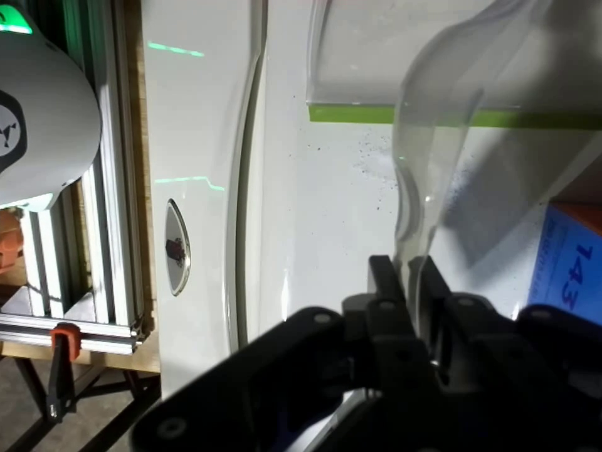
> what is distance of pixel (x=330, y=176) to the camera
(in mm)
337 millimetres
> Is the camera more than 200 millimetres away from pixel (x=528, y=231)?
yes
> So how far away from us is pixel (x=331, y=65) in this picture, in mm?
313 millimetres
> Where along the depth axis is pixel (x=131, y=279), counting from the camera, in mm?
506 millimetres
